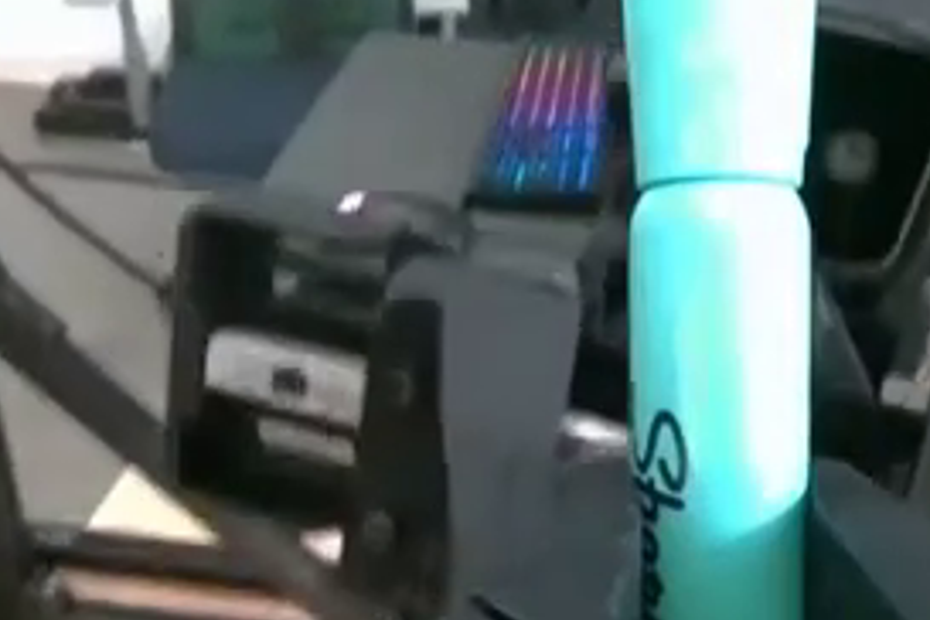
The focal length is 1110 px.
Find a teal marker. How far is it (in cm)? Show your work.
Position in the image: (717, 284)
Opposite edges: (633, 400), (810, 400)
Size in pixels = 810 - 633 = 177 px
Physical size: about 1.5 cm
Distance = focal length * physical size / size in pixels = 1110 * 1.5 / 177 = 9.4 cm
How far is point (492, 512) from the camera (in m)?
0.136
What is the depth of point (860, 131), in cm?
17.3
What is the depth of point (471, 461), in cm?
14.3
